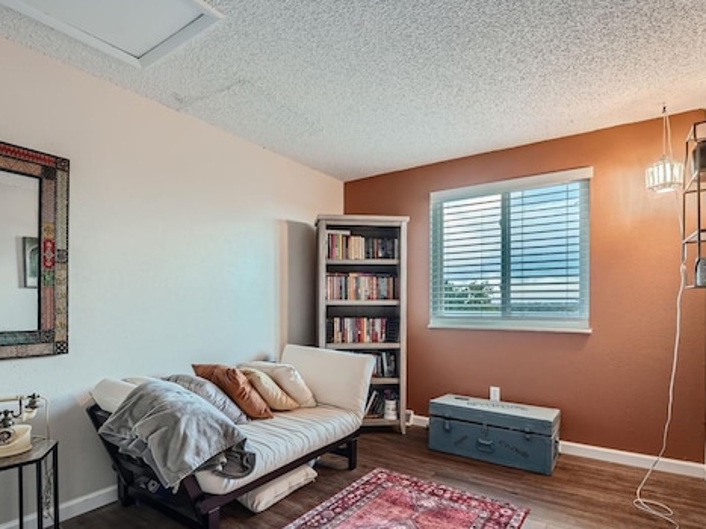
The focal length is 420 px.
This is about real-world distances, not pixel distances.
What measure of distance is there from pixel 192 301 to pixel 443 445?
85.4 inches

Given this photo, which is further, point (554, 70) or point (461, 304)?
point (461, 304)

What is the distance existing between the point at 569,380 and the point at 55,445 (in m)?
3.34

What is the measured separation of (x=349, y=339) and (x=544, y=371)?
1593 millimetres

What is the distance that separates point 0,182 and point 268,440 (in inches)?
73.1

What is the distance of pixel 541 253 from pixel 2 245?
11.7 ft

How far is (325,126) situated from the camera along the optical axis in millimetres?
3109

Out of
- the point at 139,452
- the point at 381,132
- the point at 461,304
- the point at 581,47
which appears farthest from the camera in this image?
the point at 461,304

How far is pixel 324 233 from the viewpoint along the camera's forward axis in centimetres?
377

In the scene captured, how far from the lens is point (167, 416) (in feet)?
5.88

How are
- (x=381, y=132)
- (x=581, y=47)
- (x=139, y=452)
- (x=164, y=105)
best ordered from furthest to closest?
(x=381, y=132)
(x=164, y=105)
(x=581, y=47)
(x=139, y=452)

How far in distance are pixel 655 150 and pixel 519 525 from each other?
2633mm

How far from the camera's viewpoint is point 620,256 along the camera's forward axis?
319 centimetres

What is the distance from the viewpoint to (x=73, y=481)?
214 centimetres

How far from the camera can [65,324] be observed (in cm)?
213

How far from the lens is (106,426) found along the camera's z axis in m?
1.89

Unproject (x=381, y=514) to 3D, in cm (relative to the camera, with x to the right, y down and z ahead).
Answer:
(15, 136, 223)

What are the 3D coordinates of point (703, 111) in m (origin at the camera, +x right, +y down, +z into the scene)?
(2.27, -0.99, 2.96)

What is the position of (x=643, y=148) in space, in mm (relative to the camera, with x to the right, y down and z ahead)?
(2022, -803, 3149)

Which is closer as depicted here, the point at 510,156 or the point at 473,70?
the point at 473,70

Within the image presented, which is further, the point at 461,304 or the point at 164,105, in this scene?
the point at 461,304

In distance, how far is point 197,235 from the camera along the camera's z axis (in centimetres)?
290

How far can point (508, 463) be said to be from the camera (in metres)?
3.00
